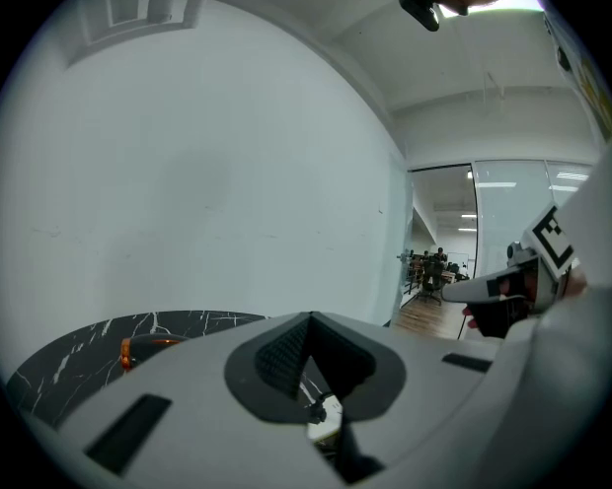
Find the real distance, not the image one, between the spot at pixel <396, 152> and the spot at pixel <339, 250>.
(A) 169 cm
(B) 77 cm
=> A
Ranking the spot at pixel <294, 135> and the spot at pixel <394, 265> by distance from the camera, which comes out farther?
(A) the spot at pixel <294, 135>
(B) the spot at pixel <394, 265>
=> B
From the camera's point of view, which is nearer: the spot at pixel <339, 250> or the spot at pixel <297, 170>?
(A) the spot at pixel <339, 250>
(B) the spot at pixel <297, 170>
=> B
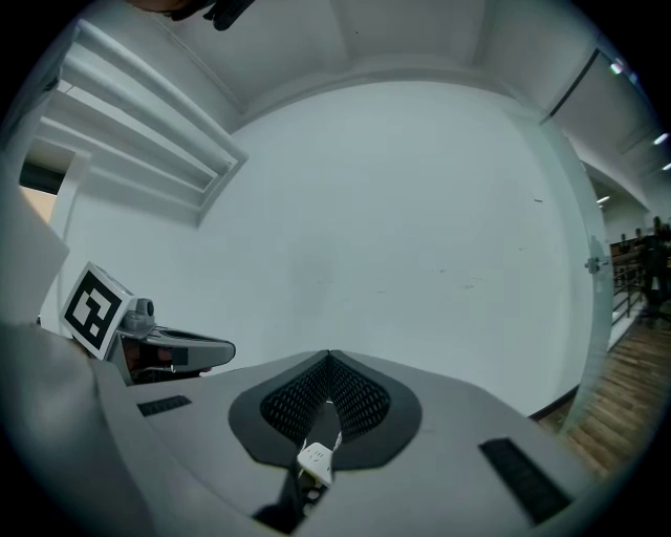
Find the real distance, not the image one, between the spot at pixel <318, 347> and the spot at pixel <293, 210>.
(A) 17 cm
(B) 69 cm
(C) 34 cm
=> B
Ranking the spot at pixel <293, 210> and the spot at pixel <367, 283> by distance from the camera, which comes out farther?
(A) the spot at pixel <367, 283>
(B) the spot at pixel <293, 210>
=> B
From the camera's point of view, which is nearer: the spot at pixel <459, 188> or the spot at pixel <298, 158>?
(A) the spot at pixel <298, 158>
(B) the spot at pixel <459, 188>
=> B
